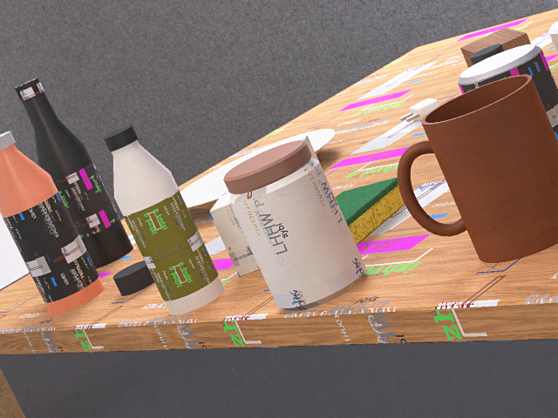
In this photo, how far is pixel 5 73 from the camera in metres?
5.921

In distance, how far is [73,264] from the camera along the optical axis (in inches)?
59.75

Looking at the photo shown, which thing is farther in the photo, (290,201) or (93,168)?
(93,168)

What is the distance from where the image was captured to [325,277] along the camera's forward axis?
1126mm

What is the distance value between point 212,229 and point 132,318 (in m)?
0.262

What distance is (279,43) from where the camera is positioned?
474.6 centimetres

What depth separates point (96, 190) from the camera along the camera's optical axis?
1.666m

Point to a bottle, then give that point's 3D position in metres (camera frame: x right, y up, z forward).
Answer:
(161,225), at (-0.105, -0.015, 1.278)

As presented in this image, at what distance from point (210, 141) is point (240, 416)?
2.127m

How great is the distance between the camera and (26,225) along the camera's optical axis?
1502mm

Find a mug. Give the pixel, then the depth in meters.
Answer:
(493,169), 1.014 meters

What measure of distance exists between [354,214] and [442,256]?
16.3cm

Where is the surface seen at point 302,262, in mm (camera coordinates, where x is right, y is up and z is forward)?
(19, -42, 1123)

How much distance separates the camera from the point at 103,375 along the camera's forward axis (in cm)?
405.8

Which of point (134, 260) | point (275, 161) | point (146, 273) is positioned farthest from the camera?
point (134, 260)

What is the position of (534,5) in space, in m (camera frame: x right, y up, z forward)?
(0.719, 0.572, 3.992)

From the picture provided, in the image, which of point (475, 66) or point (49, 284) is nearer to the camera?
point (475, 66)

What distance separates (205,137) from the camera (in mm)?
5228

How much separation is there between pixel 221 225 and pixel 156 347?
13.0 cm
